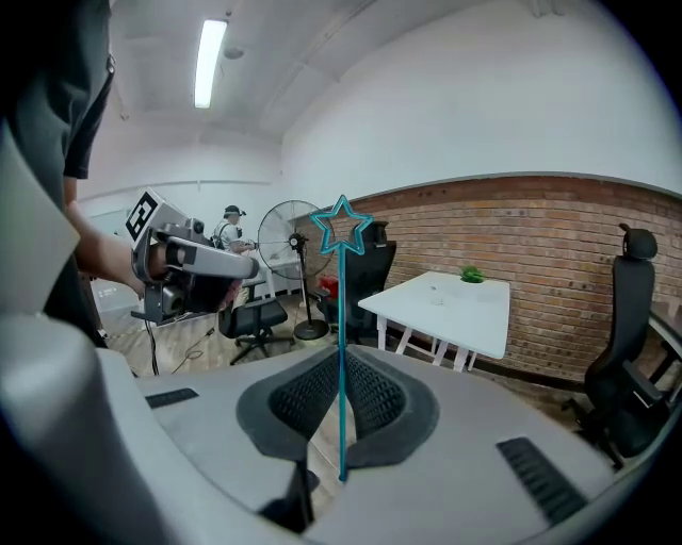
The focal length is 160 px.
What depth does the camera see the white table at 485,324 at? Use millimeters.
455
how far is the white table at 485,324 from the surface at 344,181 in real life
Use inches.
65.9
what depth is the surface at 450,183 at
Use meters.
0.969
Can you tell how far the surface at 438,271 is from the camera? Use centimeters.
117.0
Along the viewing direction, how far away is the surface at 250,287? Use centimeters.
157.1
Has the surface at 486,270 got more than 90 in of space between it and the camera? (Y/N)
N
